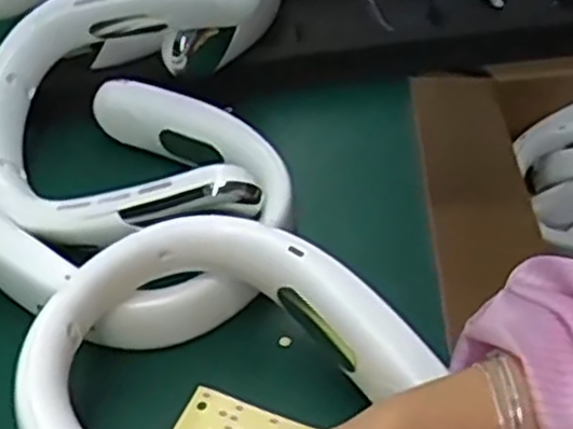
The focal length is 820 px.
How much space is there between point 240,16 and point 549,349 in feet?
0.984

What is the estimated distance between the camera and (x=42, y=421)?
372 millimetres

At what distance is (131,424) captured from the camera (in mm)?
497

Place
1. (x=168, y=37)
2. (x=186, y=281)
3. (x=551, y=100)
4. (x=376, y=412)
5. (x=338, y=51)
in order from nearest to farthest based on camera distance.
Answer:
(x=376, y=412) < (x=186, y=281) < (x=168, y=37) < (x=338, y=51) < (x=551, y=100)

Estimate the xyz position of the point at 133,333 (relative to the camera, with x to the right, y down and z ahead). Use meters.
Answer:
(-0.091, 0.071, 0.483)

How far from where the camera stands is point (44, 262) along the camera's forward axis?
0.486 meters

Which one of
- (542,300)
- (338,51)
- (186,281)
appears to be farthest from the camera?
(338,51)

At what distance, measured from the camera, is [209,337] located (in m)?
0.492

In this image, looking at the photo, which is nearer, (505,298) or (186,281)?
(505,298)

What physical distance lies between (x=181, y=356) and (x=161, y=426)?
47 mm

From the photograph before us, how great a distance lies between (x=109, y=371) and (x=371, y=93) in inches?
12.91

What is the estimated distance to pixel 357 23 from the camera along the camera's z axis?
698 mm

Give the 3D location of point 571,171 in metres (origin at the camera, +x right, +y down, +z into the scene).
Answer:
(0.407, -0.061, 1.195)

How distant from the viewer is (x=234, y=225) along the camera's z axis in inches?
17.35

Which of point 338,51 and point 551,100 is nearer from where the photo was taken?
point 338,51

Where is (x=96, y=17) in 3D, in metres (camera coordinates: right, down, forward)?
(-0.130, -0.134, 0.559)

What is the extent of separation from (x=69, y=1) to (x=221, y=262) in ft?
0.772

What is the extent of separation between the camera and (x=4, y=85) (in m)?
0.574

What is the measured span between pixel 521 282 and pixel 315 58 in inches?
12.08

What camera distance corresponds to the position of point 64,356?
1.332 ft

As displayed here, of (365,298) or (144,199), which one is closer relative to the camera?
(365,298)

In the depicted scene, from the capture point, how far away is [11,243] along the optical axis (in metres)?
0.499

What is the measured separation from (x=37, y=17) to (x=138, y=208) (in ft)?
0.572
